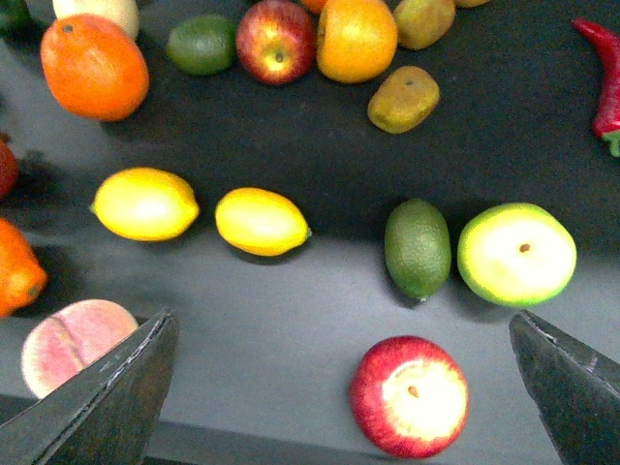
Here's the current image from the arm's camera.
- How far off are the gripper fingertips from the lemon at pixel column 145, row 203?
- 267 millimeters
